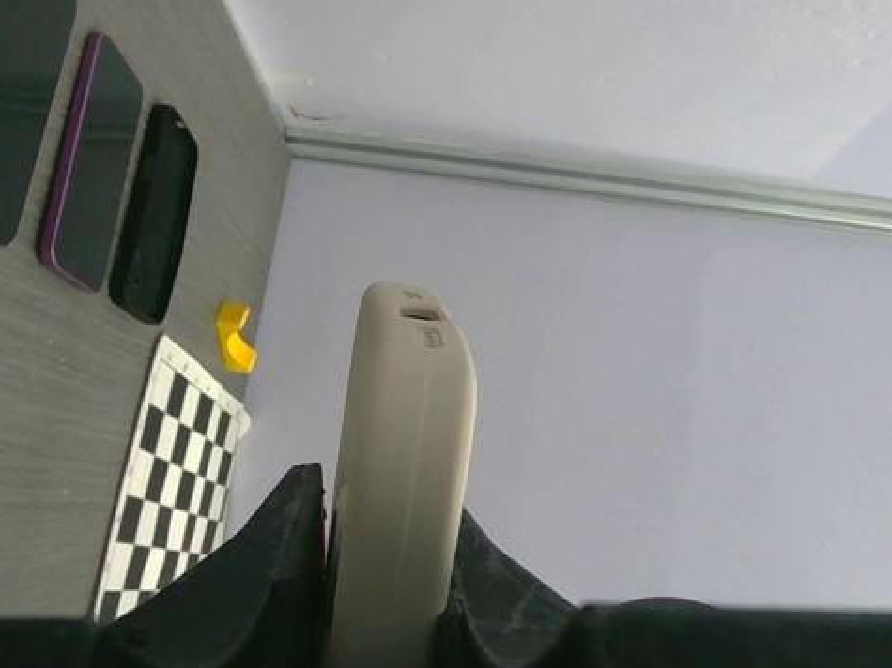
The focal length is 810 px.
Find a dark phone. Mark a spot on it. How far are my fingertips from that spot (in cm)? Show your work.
Where the fingertips would meet: at (362, 488), depth ~ 14.9 cm
Dark phone: at (166, 169), depth ~ 59.6 cm
Forward = object depth - fingertip depth = 59.6 - 14.9 = 44.7 cm
Right of the fingertips ~ -15.4 cm
Down from the fingertips ~ -18.0 cm
Total distance = sqrt(forward**2 + right**2 + down**2) = sqrt(44.7**2 + (-15.4)**2 + (-18.0)**2) = 50.6 cm
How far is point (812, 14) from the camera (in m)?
0.614
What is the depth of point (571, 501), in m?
0.910
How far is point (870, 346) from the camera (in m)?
0.901
